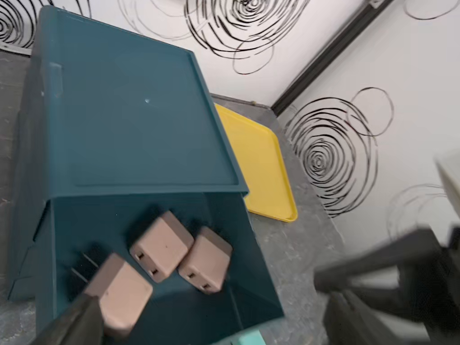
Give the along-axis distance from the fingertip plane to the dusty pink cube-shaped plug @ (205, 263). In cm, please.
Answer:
about 14.3 cm
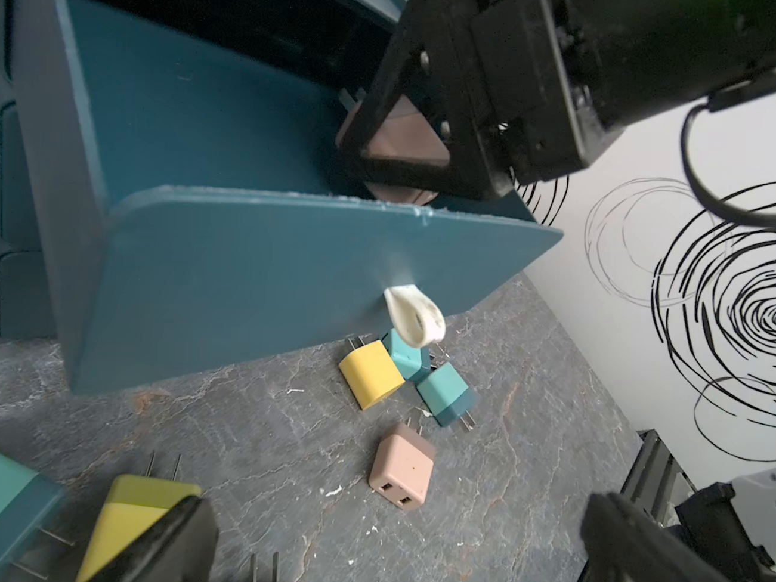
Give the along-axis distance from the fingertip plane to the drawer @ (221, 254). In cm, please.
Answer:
about 0.9 cm
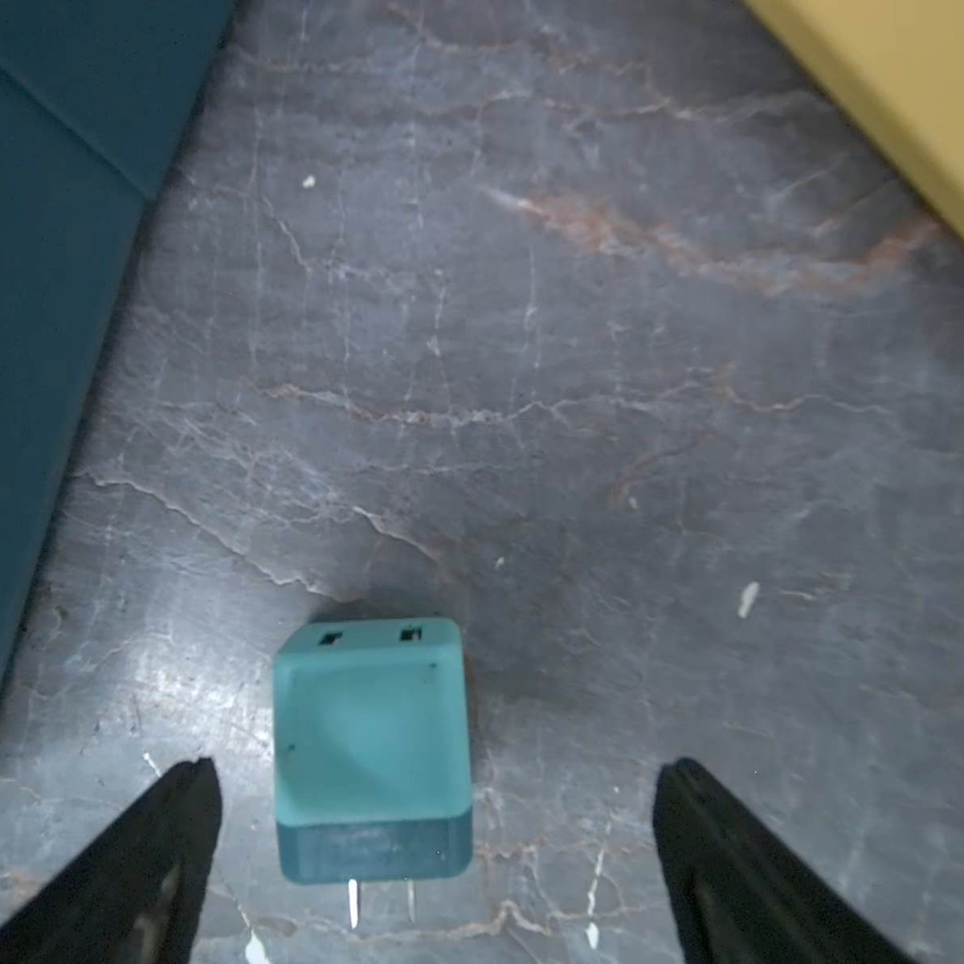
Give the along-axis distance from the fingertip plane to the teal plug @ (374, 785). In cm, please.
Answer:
about 1.0 cm
